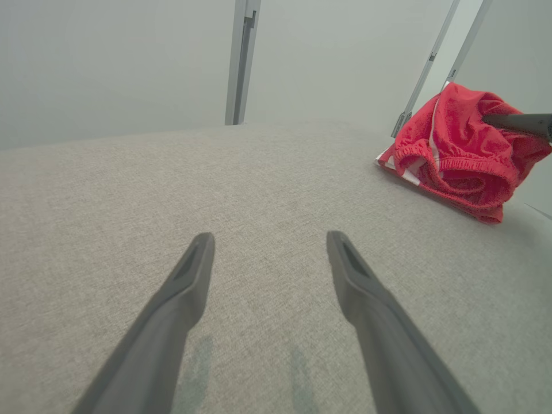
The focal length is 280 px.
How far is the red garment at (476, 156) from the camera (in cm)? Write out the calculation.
True span ≈ 13.5 cm
Edge pixels: (416, 113), (516, 186)
Apparent span = √((516 - 416)² + (186 - 113)²) = 124 px
Depth = focal length × true span / apparent span = 280 × 13.5 / 124 = 30.5 cm
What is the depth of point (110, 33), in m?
0.469
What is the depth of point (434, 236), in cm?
26.2
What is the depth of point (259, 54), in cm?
67.8
